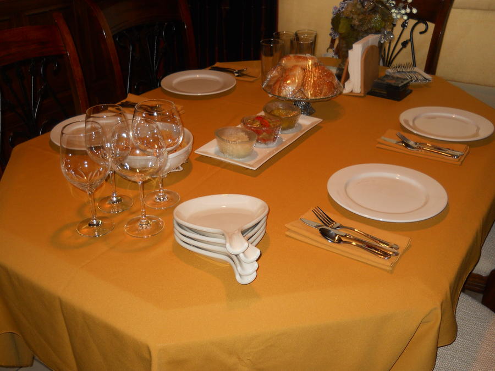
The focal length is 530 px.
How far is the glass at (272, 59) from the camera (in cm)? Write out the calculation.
Endpoints: (263, 39), (263, 82)
Actual size: about 15.2 cm
Size in the image = 82 - 39 = 43 px
Depth = focal length * actual size / size in the image = 530 * 15.2 / 43 = 187.3 cm
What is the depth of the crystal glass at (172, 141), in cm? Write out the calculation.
Endpoints: (154, 99), (171, 207)
Actual size: about 23.7 cm
Size in the image = sqrt((171 - 154)^2 + (207 - 99)^2) = 109 px
Depth = focal length * actual size / size in the image = 530 * 23.7 / 109 = 115.2 cm
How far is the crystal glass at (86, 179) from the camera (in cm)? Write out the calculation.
Endpoints: (79, 120), (92, 237)
Actual size: about 23.0 cm
Size in the image = sqrt((92 - 79)^2 + (237 - 120)^2) = 118 px
Depth = focal length * actual size / size in the image = 530 * 23.0 / 118 = 103.3 cm
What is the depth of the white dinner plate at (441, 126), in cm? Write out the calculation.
Endpoints: (399, 117), (493, 131)
Actual size: about 28.8 cm
Size in the image = sqrt((493 - 399)^2 + (131 - 117)^2) = 95 px
Depth = focal length * actual size / size in the image = 530 * 28.8 / 95 = 160.7 cm
